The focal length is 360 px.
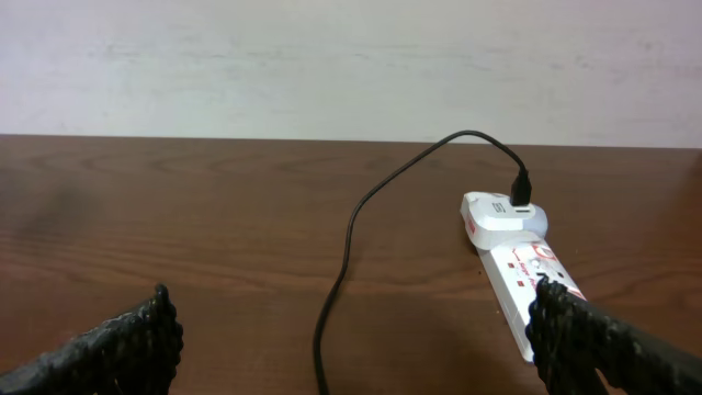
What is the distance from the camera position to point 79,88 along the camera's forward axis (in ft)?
1.937

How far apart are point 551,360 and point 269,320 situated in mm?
246

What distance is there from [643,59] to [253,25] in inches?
23.14

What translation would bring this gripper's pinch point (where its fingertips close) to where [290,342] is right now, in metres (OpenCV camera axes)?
(-0.045, 0.079, 0.182)

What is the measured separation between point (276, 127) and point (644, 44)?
57.7 centimetres

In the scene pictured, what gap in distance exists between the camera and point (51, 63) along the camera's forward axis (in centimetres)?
57.1

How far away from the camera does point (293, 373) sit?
0.254 m

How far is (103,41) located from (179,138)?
18.1 centimetres

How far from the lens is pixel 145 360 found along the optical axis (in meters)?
0.076

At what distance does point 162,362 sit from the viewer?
83 mm

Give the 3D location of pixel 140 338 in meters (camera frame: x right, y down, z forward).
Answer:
(-0.045, 0.031, 0.076)

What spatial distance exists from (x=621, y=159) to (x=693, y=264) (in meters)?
0.245

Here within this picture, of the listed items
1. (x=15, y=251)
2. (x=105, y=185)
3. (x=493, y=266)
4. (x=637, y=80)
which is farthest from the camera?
(x=637, y=80)

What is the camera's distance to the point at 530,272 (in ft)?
0.968

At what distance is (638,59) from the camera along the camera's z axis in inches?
20.93

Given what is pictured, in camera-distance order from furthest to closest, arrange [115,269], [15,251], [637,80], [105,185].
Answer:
1. [637,80]
2. [105,185]
3. [15,251]
4. [115,269]

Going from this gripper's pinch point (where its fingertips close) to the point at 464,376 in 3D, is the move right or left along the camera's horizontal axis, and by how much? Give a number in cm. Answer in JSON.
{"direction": "right", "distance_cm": 8.3}

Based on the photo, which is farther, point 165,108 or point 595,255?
point 165,108

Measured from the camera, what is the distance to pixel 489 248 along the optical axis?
0.329 meters

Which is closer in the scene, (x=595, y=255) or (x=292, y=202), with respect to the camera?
(x=595, y=255)

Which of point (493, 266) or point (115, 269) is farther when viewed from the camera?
point (115, 269)

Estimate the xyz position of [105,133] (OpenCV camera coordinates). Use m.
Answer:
(-0.433, -0.112, 0.633)

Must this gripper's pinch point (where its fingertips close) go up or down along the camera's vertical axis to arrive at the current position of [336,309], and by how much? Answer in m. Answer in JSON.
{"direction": "down", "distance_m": 0.062}

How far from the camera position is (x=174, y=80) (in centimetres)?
57.6

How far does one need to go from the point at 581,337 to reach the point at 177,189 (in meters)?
0.496

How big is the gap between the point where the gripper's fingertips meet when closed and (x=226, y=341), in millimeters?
220

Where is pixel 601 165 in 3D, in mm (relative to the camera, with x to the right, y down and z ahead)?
(382, -46, 530)
